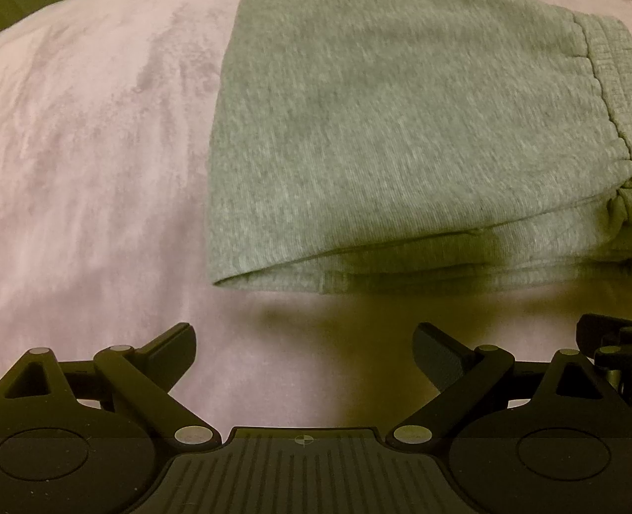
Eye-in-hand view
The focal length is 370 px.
The spot at (127, 58) or the spot at (54, 317), farther from camera? Answer: the spot at (127, 58)
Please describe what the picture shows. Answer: The picture shows a folded greyish-green piece of clothing lying on a soft pink surface, with a black robotic gripper at the bottom edge.
Say how far the spot at (59, 177) is from the pink fleece blanket at (52, 187). Report lengths in inches. Answer: 0.5 inches
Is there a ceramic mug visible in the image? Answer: No, there is not.
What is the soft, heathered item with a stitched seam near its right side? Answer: A folded fabric garment
how far away is the spot at (127, 58) from the spot at (54, 317)
Report lengths in inches. Answer: 9.9 inches
Tell me the distance from the camera to the pink fleece blanket at (52, 187). Report lengths in inches. Answer: 10.8 inches
